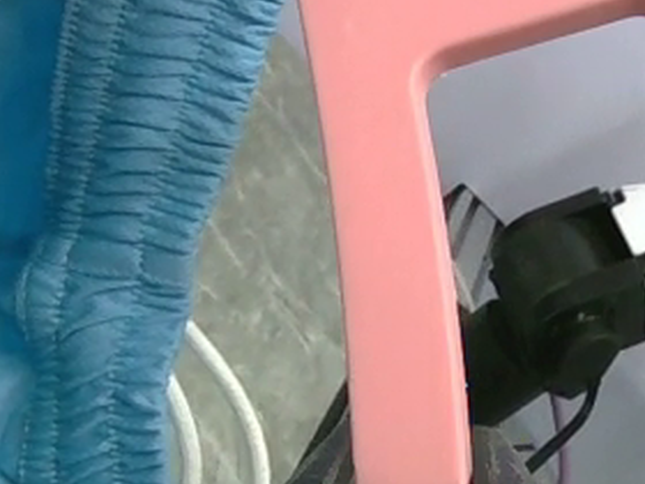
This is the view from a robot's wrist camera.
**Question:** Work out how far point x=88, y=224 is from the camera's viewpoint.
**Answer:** Maybe 0.227 meters.

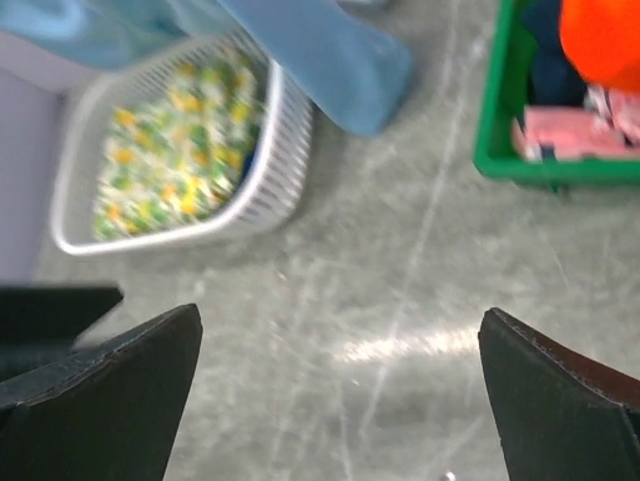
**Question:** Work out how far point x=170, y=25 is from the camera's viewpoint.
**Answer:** Maybe 0.539 meters.

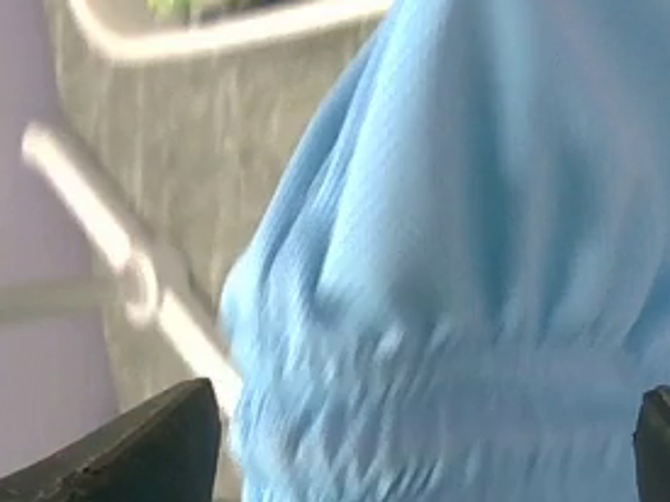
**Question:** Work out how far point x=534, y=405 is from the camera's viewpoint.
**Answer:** Maybe 0.194 meters.

